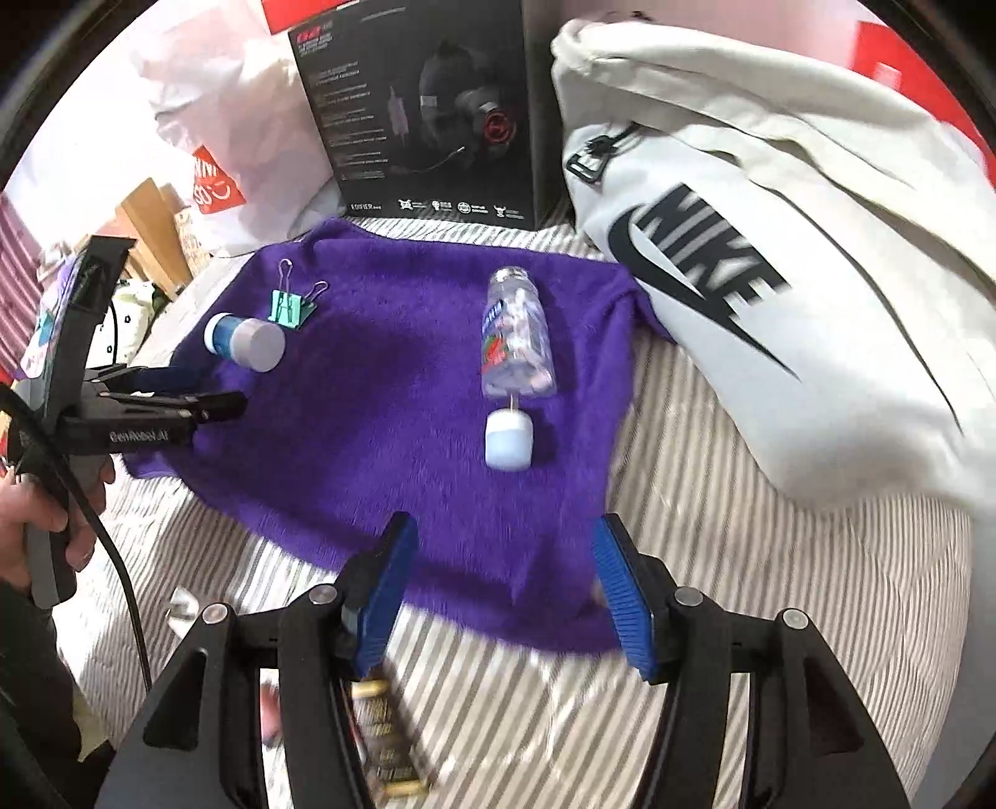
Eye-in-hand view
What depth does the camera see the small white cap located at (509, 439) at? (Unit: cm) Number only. 17.9
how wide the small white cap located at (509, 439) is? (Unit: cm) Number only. 2.3
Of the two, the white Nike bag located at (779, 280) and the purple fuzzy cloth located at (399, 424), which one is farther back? purple fuzzy cloth
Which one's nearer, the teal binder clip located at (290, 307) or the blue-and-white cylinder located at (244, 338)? blue-and-white cylinder
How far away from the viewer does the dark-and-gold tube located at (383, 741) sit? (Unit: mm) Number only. 124
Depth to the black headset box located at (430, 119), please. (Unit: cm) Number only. 22.6
